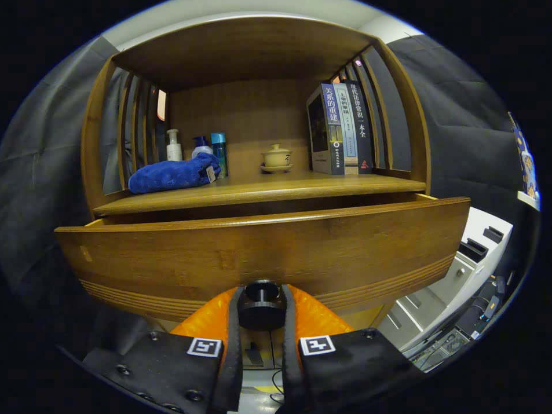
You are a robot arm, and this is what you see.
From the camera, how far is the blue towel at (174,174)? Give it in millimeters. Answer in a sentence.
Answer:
The distance between the lens and the blue towel at (174,174) is 324 millimeters.
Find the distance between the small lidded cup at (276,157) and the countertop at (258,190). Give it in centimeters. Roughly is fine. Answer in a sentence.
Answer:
In the real scene, the small lidded cup at (276,157) and the countertop at (258,190) are separated by 29 centimeters, point to point.
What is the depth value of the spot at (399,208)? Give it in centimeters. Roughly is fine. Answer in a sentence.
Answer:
The estimated depth of the spot at (399,208) from the camera is 15 centimeters.
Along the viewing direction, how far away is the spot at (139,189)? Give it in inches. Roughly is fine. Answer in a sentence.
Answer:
From where the picture was taken, the spot at (139,189) is about 13 inches away.
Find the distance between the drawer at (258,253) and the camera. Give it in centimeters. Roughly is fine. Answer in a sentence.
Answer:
The estimated depth of the drawer at (258,253) from the camera is 14 centimeters.
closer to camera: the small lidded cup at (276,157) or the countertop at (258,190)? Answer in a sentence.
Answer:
In the comparison between the small lidded cup at (276,157) and the countertop at (258,190), the closer to the camera is the countertop.
